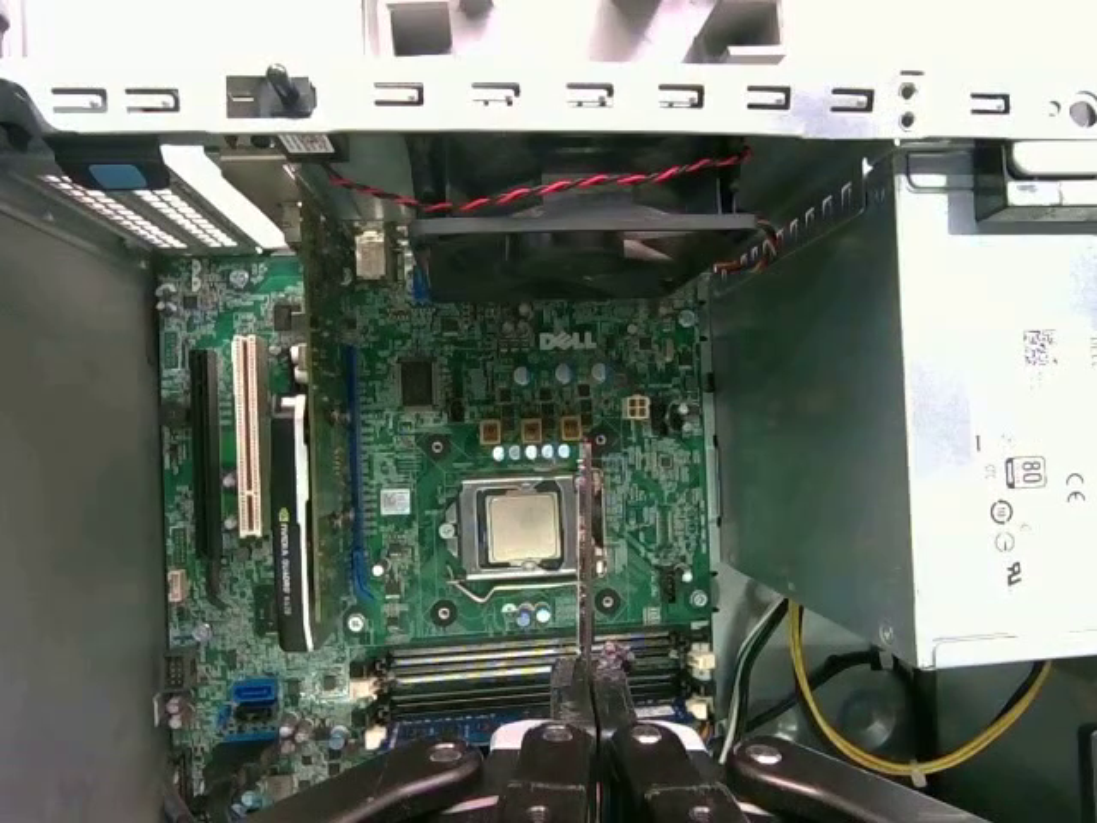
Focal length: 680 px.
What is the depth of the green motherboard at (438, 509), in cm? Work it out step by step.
Physical size ≈ 24.3 cm
Edges: (167, 512), (707, 508)
Apparent size = √((707 − 167)² + (512 − 508)²) = 540 px
Depth = focal length × physical size ÷ apparent size = 680 × 24.3 ÷ 540 = 30.6 cm
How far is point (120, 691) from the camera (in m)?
0.26
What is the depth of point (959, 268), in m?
0.18
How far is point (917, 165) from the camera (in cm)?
18.3
